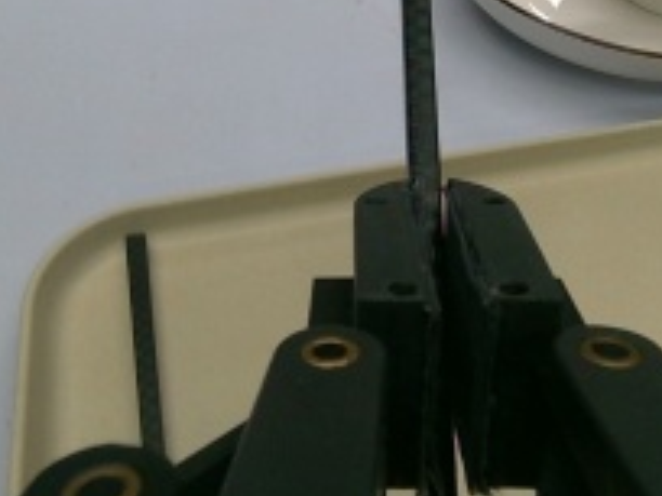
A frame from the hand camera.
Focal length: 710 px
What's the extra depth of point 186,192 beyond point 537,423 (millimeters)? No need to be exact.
168 mm
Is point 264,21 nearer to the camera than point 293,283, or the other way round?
Point 293,283
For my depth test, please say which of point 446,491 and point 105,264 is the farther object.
Point 105,264
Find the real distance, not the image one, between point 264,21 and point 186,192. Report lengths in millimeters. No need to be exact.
111 mm
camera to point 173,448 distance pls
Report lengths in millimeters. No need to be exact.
183 mm
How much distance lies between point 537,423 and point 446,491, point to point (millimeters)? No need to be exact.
15 mm
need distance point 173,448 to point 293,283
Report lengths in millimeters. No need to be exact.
59 mm
